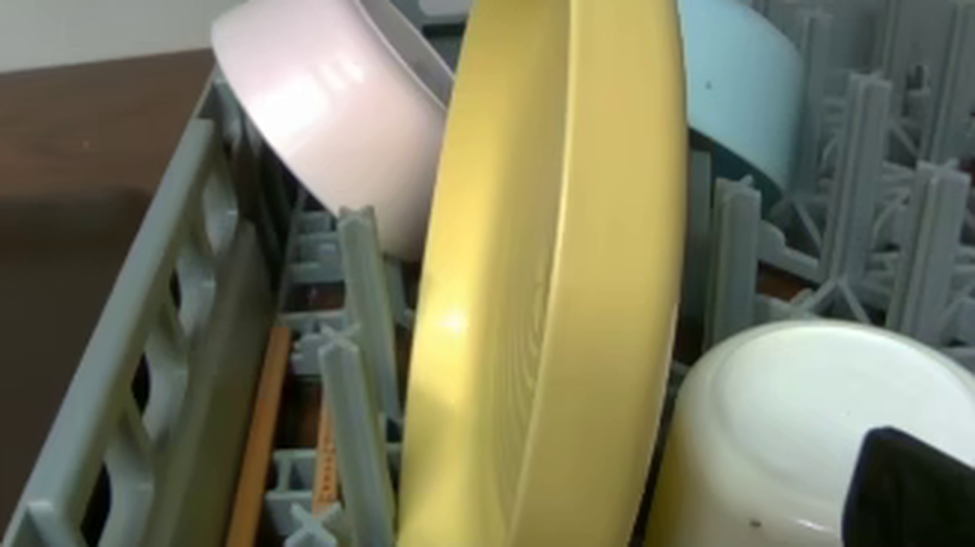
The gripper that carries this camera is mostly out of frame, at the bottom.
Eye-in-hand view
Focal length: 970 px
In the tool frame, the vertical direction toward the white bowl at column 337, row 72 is down.
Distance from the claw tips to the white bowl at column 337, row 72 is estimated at 23 centimeters.
